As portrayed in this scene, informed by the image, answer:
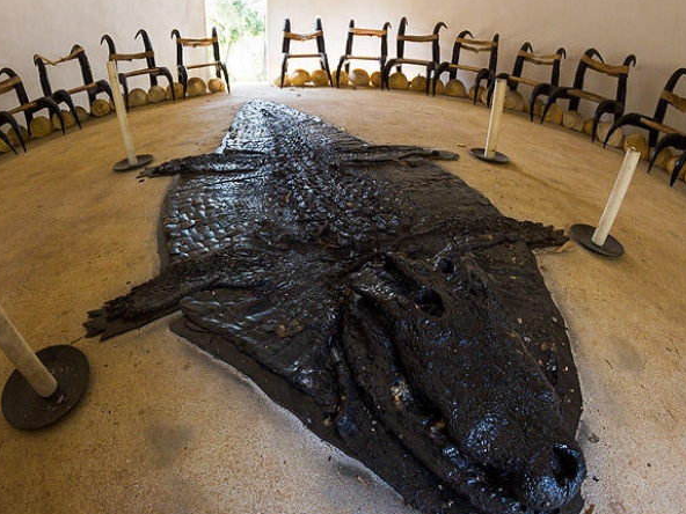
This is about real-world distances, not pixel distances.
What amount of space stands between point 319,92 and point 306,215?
4.60 metres

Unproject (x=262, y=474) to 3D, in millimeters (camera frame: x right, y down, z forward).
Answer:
(-271, 725, 1443)

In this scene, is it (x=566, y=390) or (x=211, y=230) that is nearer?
(x=566, y=390)

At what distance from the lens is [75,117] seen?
15.9 ft

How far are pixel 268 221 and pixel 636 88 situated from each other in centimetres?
490

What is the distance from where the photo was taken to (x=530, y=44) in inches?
240

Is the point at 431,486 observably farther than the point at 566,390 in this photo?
No

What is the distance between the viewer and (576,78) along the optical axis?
17.4 ft

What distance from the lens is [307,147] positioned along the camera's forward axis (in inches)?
132

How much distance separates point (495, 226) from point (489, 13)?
571cm

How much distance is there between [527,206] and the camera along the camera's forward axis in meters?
2.99

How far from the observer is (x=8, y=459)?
4.71 feet

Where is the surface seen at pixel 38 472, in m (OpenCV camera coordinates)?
(-1.02, 0.72, 1.40)

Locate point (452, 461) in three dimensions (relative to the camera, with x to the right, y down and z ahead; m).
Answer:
(0.30, 0.58, 1.25)

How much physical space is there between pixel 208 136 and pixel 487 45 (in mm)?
4253

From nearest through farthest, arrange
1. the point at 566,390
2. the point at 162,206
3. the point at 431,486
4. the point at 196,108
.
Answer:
1. the point at 431,486
2. the point at 566,390
3. the point at 162,206
4. the point at 196,108

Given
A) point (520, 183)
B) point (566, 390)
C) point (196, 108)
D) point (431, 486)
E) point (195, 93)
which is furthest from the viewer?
point (195, 93)

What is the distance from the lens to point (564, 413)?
62.5 inches

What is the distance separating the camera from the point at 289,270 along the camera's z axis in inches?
79.1

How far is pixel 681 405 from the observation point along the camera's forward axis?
182 cm

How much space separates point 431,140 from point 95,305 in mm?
3201

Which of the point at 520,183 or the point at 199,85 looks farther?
the point at 199,85

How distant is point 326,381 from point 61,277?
1579 mm
